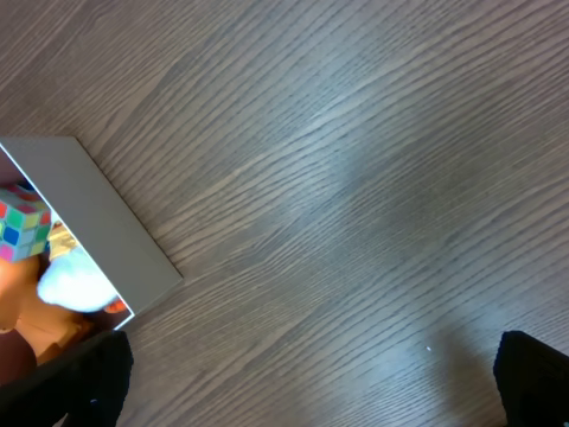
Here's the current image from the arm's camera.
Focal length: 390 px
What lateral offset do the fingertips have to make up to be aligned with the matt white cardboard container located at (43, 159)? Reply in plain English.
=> Probably 0.24 m to the left.
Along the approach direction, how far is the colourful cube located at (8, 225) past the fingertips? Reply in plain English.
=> The colourful cube located at (8, 225): 0.26 m.
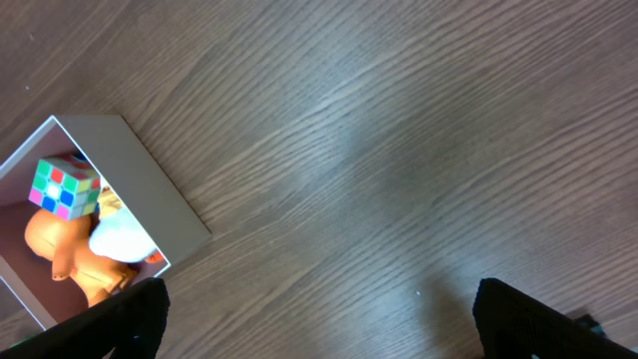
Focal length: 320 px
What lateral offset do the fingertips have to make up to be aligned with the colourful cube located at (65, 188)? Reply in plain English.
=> Probably 0.29 m to the left.
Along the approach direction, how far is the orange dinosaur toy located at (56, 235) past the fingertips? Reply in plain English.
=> The orange dinosaur toy located at (56, 235): 0.25 m.
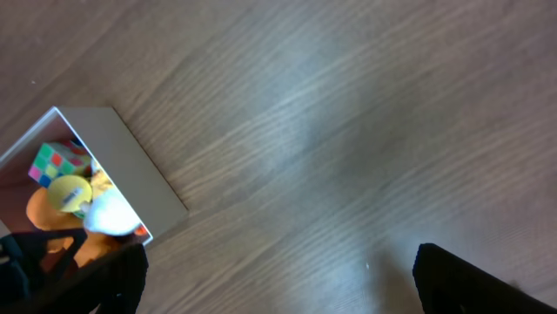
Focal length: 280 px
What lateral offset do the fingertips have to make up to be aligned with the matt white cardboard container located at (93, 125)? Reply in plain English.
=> Probably 0.23 m to the left.
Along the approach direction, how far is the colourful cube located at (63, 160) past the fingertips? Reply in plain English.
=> The colourful cube located at (63, 160): 0.26 m.
